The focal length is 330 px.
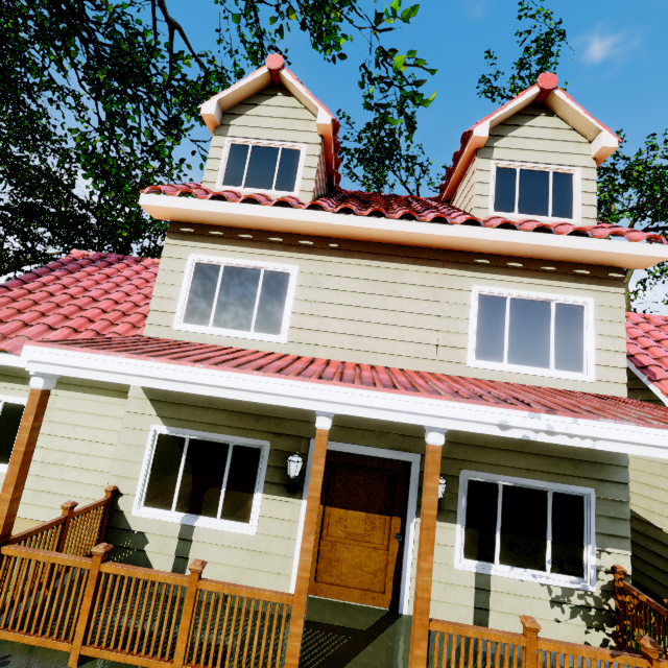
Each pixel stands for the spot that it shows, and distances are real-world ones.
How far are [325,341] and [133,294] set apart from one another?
5.69 metres

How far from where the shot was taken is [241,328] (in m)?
5.79

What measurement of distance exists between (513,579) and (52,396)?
28.4 feet

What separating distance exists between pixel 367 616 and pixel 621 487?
13.8 ft

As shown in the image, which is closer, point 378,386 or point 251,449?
point 378,386

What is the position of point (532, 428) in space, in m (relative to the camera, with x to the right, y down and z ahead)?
(2.02, 0.96, 3.39)

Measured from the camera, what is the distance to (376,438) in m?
5.31

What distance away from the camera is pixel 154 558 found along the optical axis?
5129mm

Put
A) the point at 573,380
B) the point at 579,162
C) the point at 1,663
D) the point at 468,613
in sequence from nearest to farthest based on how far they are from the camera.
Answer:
the point at 1,663 → the point at 468,613 → the point at 573,380 → the point at 579,162

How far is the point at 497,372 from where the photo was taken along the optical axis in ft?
17.8

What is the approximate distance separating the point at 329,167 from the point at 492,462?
6.50 meters

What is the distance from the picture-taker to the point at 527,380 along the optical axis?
538 cm

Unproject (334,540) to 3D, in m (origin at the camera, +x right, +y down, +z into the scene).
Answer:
(0.01, 3.17, 5.14)

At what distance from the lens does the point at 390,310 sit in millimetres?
5688

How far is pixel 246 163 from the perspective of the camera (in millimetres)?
6344

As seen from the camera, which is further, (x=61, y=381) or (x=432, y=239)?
(x=61, y=381)

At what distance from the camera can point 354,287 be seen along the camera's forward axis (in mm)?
5777

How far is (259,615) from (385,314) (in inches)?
167

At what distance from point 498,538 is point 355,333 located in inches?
148

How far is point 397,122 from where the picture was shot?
17.1 ft

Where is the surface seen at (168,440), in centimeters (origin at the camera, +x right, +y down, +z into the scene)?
(-272, 176, 549)

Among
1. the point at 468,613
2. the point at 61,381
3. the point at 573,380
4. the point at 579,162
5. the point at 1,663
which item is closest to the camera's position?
the point at 1,663

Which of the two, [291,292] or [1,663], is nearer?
[1,663]
